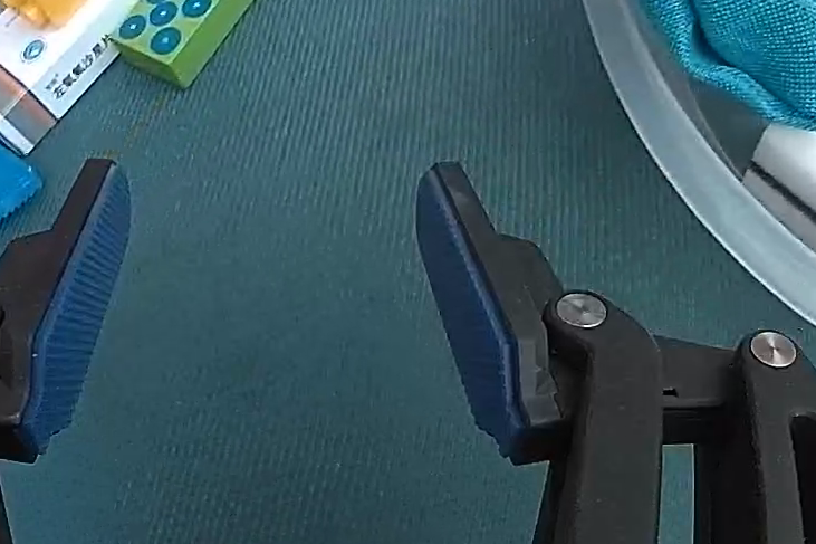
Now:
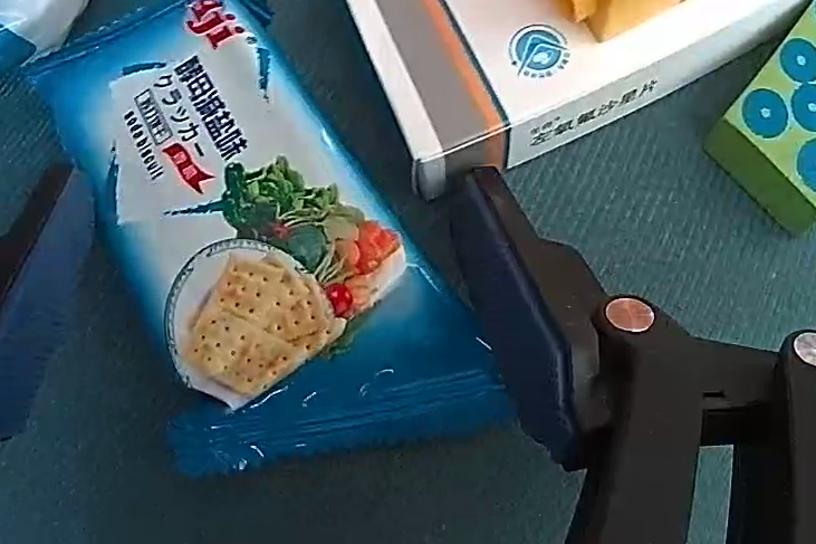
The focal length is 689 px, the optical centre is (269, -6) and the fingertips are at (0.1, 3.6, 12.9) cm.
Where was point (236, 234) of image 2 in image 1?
out of view
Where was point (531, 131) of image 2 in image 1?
[45, 88]
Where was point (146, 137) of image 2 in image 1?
out of view
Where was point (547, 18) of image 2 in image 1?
[35, 33]
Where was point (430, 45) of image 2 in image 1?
out of view
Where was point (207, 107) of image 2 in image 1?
out of view
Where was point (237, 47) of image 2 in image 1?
out of view
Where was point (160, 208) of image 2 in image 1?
out of view
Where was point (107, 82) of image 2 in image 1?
out of view
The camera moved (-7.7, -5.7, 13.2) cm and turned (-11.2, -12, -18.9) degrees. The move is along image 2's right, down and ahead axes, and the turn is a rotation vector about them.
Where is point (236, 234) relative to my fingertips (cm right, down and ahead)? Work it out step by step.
In image 1: out of view, so can't triangulate
Depth ≈ 10.4 cm
Right of the camera ≈ -0.5 cm
Down from the camera ≈ 3.8 cm
Offset = (right, down, depth) - fingertips = (-0.5, 3.8, 10.4) - (0.1, 3.6, 12.9) = (-0.6, 0.2, -2.5) cm
If I closed now, would that point be between the fingertips? yes
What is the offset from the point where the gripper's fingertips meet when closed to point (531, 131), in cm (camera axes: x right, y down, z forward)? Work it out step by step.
In image 1: (45, 88)
Lens distortion: too large to triangulate
Depth ≈ 11.0 cm
Right of the camera ≈ 4.5 cm
Down from the camera ≈ 2.3 cm
Offset = (right, down, depth) - fingertips = (4.5, 2.3, 11.0) - (0.1, 3.6, 12.9) = (4.4, -1.3, -1.9) cm
If I closed now, would that point be between the fingertips? maybe
